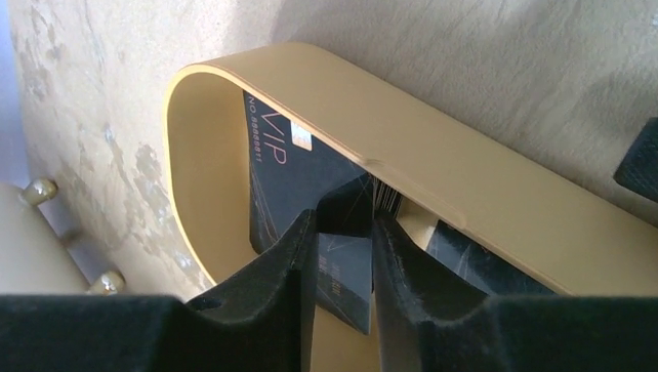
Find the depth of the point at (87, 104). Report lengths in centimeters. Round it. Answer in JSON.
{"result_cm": 32}
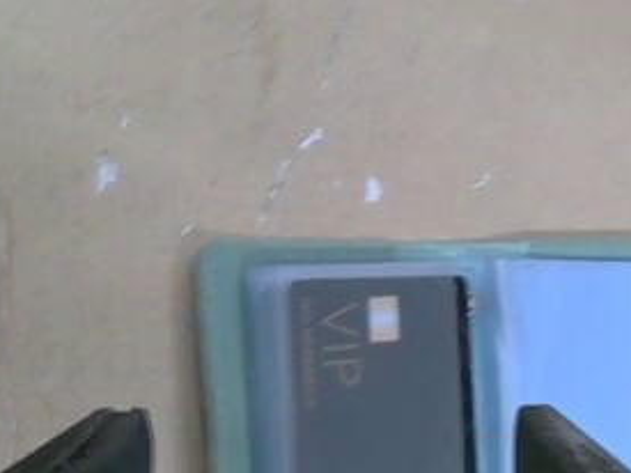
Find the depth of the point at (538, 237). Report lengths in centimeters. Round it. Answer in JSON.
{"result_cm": 29}
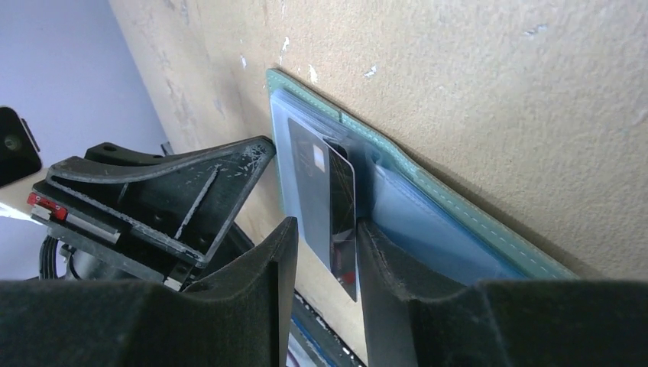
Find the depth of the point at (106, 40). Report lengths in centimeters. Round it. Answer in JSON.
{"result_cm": 51}
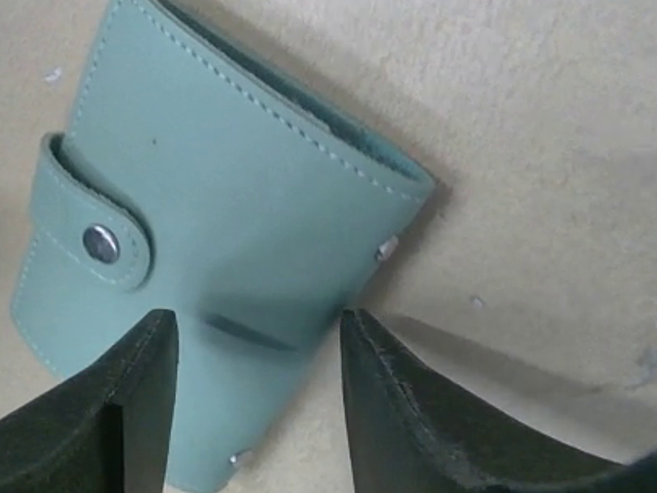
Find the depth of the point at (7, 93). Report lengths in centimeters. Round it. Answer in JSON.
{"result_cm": 18}
